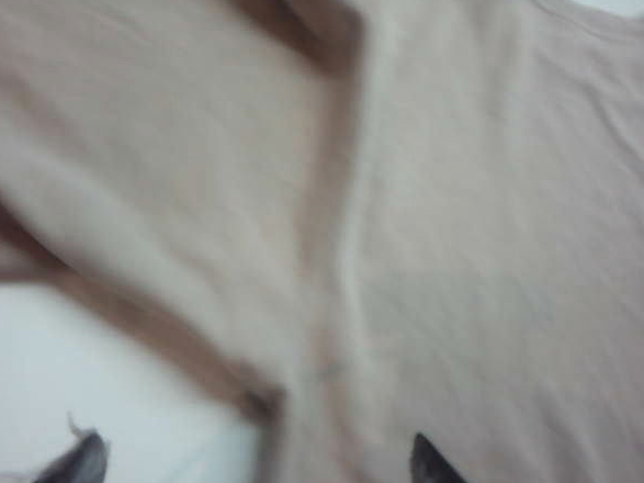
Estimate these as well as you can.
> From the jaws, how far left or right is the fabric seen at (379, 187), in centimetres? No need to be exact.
4 centimetres to the right
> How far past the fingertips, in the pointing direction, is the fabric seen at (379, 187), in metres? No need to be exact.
roughly 0.16 metres
